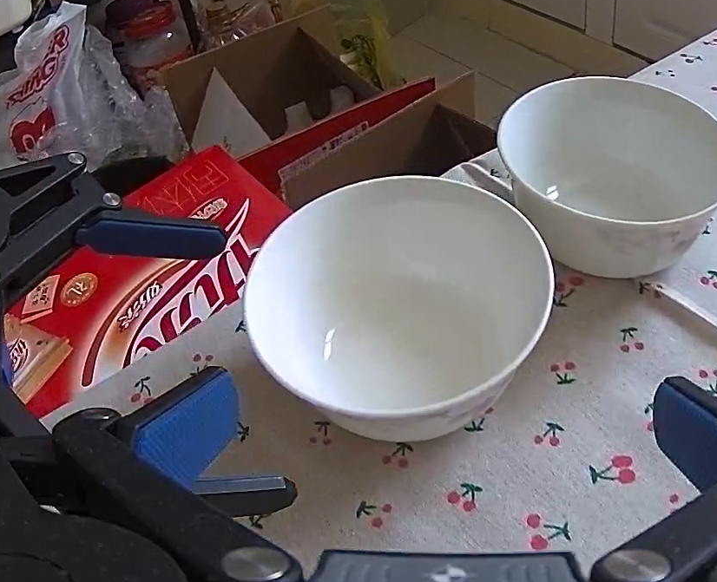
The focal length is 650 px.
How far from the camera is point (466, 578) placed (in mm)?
56

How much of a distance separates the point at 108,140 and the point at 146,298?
0.61 meters

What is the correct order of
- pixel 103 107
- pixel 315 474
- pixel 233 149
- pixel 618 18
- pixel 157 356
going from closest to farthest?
pixel 315 474 → pixel 157 356 → pixel 233 149 → pixel 103 107 → pixel 618 18

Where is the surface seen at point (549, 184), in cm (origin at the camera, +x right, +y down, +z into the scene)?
(9.4, -5.2, 30.6)

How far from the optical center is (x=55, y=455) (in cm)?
9.0

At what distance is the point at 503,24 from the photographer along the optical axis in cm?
151.1

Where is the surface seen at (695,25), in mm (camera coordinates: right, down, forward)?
(639, -506, 1041)

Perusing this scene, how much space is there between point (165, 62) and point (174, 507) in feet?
4.55

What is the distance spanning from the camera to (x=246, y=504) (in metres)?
0.19

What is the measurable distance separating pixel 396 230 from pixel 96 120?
3.009ft

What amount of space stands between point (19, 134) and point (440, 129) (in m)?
0.76

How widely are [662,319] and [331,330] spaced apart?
14.4 centimetres

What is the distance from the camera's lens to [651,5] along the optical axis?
1104 mm

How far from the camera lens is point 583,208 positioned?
31.0cm

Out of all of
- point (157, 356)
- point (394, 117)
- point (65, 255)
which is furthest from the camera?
point (394, 117)

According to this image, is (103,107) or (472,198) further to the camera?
(103,107)

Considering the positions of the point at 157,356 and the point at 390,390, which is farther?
the point at 157,356

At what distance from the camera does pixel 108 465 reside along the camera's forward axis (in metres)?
0.08

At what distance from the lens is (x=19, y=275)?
201 mm

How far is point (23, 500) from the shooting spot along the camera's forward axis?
2.78 inches

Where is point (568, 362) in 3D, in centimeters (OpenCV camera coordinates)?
(8.6, 3.1, 25.8)

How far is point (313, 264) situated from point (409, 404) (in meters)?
0.07

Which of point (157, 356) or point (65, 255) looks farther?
point (157, 356)
